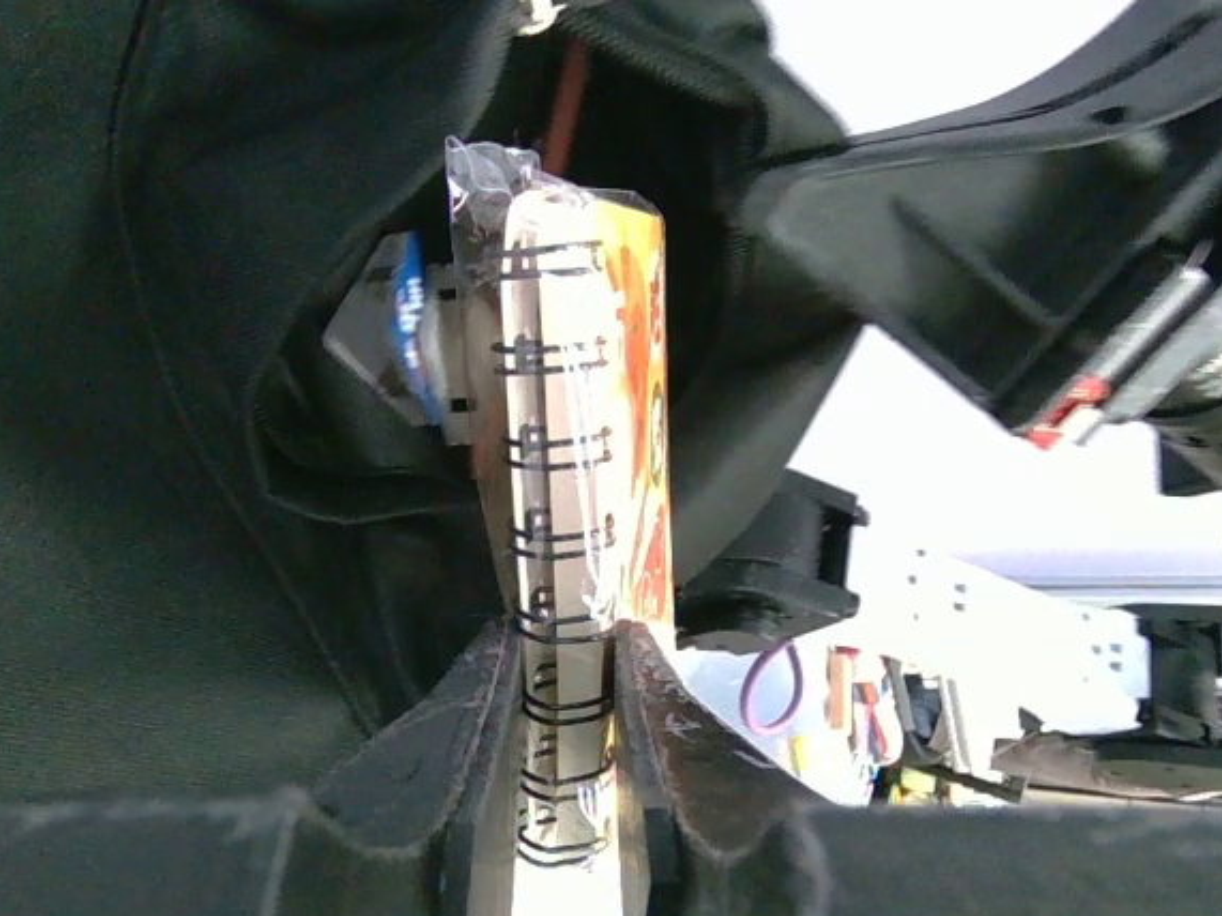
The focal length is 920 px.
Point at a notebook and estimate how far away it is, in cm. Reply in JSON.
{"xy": [583, 362], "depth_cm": 12.3}
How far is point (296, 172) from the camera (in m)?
0.169
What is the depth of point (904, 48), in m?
0.588
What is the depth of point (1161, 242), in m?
0.201
